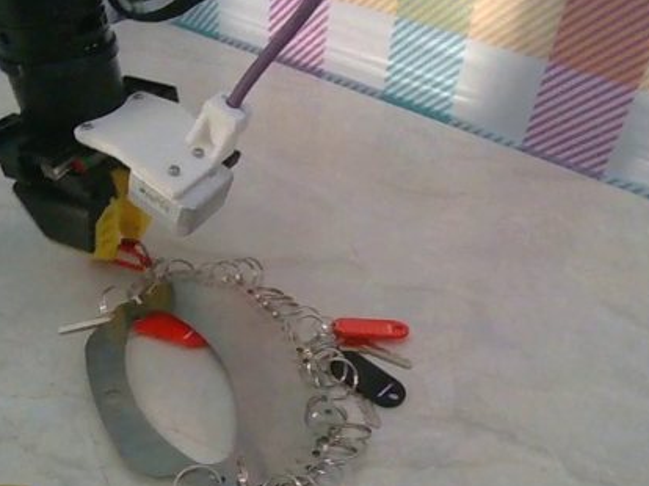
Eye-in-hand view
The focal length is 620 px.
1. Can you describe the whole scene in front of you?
A curved grey band with many small metal rings lies on a pale, marbled surface, with keys and red and black tags attached. A black gripper with a white bracket and a purple cable reaches in from the upper left, close to a red tag. A colourful checked and striped pattern runs along the top.
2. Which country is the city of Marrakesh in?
Morocco
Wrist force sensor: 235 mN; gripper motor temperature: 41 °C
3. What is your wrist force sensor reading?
My wrist force sensor reads 235 mN.
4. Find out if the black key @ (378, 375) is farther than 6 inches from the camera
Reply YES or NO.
YES
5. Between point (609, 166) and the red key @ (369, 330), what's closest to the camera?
the red key @ (369, 330)
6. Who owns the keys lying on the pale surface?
I can't tell from the photo
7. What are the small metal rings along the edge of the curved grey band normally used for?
Holding keys or tags
